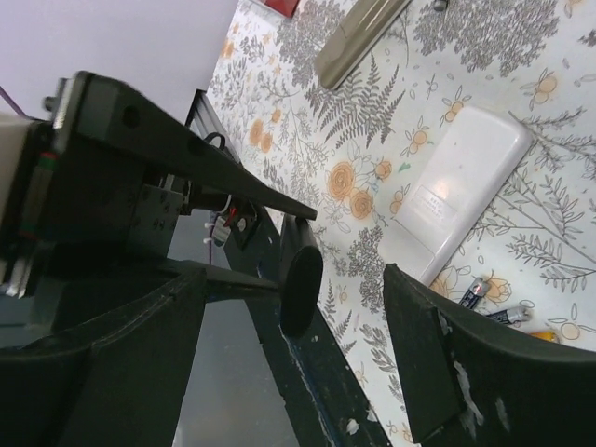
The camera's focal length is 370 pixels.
est. distance the surface at (213, 214) to the surface at (135, 402) = 56.6 cm
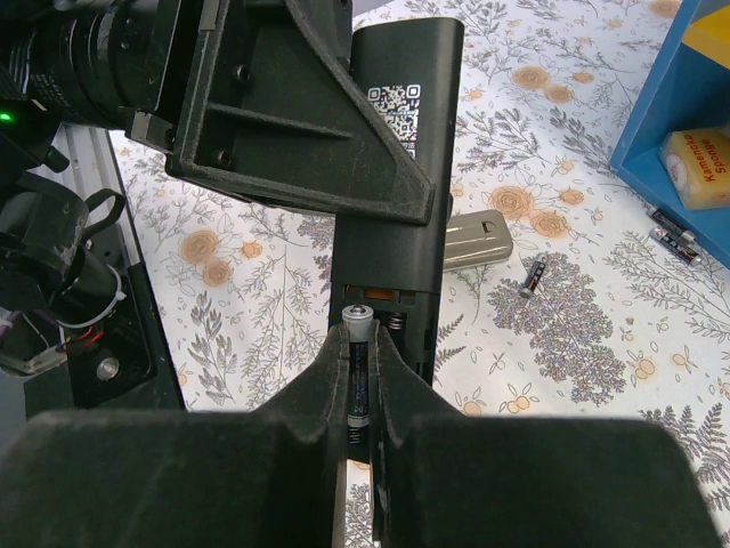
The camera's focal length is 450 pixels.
est. distance the surface at (389, 127) to the surface at (321, 71) = 3.0 cm
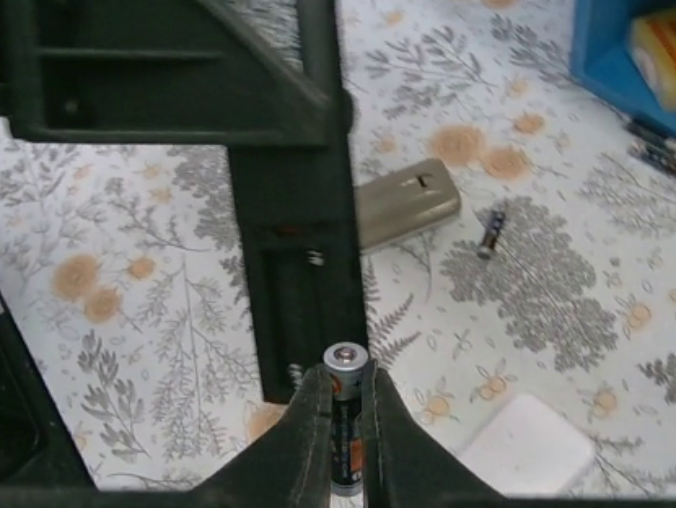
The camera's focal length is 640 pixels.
est. distance the surface at (103, 240) to the surface at (456, 275) = 27.8 cm
